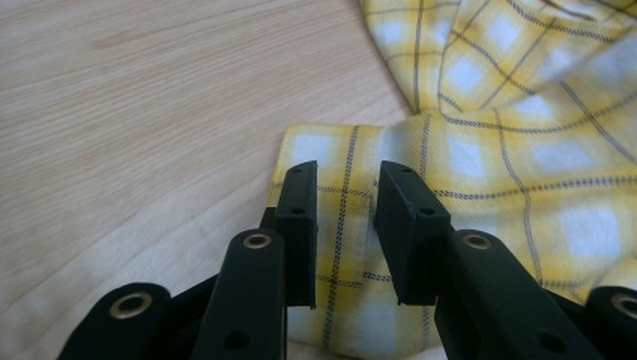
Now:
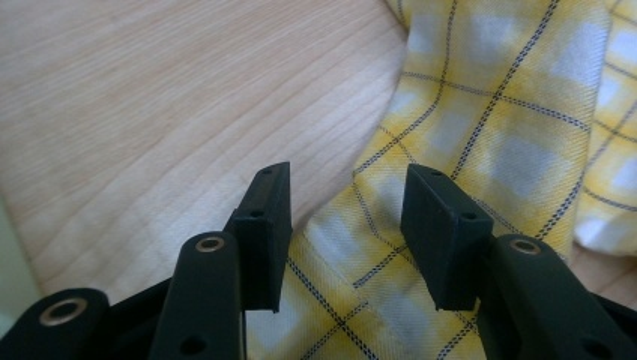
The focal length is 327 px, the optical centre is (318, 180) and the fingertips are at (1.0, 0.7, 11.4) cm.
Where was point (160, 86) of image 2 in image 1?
[143, 150]
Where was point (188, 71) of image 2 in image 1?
[177, 136]
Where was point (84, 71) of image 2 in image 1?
[62, 125]
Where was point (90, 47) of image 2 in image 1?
[73, 98]
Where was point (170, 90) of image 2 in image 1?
[154, 157]
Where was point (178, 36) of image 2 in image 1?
[170, 96]
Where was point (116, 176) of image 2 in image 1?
[77, 254]
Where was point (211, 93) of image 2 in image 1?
[198, 164]
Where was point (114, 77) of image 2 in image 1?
[94, 135]
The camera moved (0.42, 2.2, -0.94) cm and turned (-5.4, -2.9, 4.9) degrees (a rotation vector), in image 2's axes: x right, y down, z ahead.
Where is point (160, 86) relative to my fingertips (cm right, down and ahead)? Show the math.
In image 1: (143, 150)
Lens distortion: small
Without the rotation = (143, 150) rotated by (5.4, 2.9, -4.9) degrees = (159, 134)
Shift in y = 134 - 86 = 48 px
Pixels from centre = 134 - 180 = -46 px
Depth = (focal length · move down - pixels from centre · move ahead) / shift = (327 · 2.2 - (-46) · (-0.94)) / 48 = (719.4 - 43.24) / 48 = 676.16 / 48 = 14.1 cm
Right of the camera = (x - centre x) · depth / focal length = (160 - 318) · 14.1 / 327 = -6.8 cm
Down from the camera = (y - centre y) · depth / focal length = (86 - 180) · 14.1 / 327 = -4.1 cm
From the fingertips = (right, down, depth) - fingertips = (-6.8, -4.1, 14.1) - (1.0, 0.7, 11.4) = (-7.8, -4.8, 2.7) cm
If I closed now, would that point be between the fingertips? no
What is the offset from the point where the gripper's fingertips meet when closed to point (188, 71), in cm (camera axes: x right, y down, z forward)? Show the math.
In image 1: (177, 136)
Lens distortion: small
Without the rotation = (177, 136) rotated by (5.4, 2.9, -4.9) degrees = (190, 117)
Shift in y = 117 - 71 = 46 px
Pixels from centre = 117 - 180 = -63 px
Depth = (focal length · move down - pixels from centre · move ahead) / shift = (327 · 2.2 - (-63) · (-0.94)) / 46 = (719.4 - 59.22) / 46 = 660.18 / 46 = 14.4 cm
Right of the camera = (x - centre x) · depth / focal length = (188 - 318) · 14.4 / 327 = -5.7 cm
Down from the camera = (y - centre y) · depth / focal length = (71 - 180) · 14.4 / 327 = -4.8 cm
From the fingertips = (right, down, depth) - fingertips = (-5.7, -4.8, 14.4) - (1.0, 0.7, 11.4) = (-6.7, -5.5, 3.0) cm
If I closed now, would that point be between the fingertips? no
